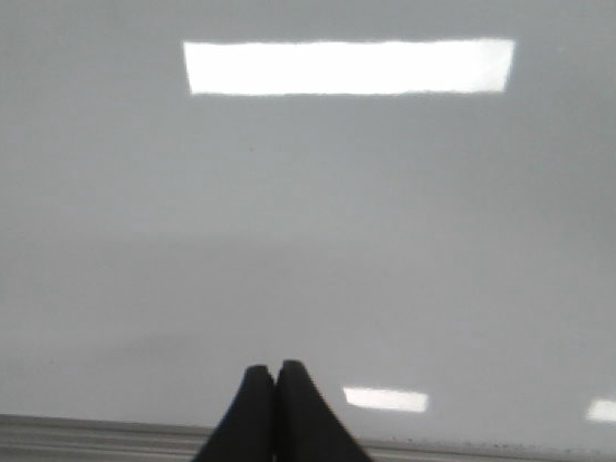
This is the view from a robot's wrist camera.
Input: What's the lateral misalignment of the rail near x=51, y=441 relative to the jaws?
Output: Looks like 7.4 centimetres left.
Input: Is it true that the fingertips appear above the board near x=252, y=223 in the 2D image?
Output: No.
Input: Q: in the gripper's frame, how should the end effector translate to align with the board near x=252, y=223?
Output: Roughly 0.9 centimetres left and 1.5 centimetres up.
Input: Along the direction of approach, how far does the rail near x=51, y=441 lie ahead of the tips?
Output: Close to 5.0 centimetres.
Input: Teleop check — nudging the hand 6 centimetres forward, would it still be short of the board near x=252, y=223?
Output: Yes
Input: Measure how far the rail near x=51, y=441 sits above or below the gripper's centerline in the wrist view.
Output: Offset is 4.9 centimetres down.
